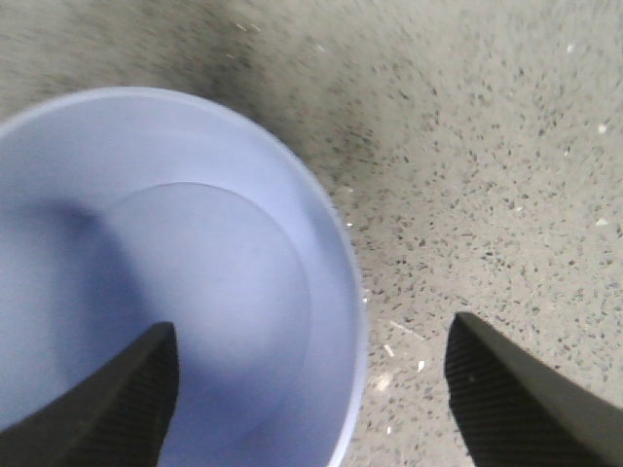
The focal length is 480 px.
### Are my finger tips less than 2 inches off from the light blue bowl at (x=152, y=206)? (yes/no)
No

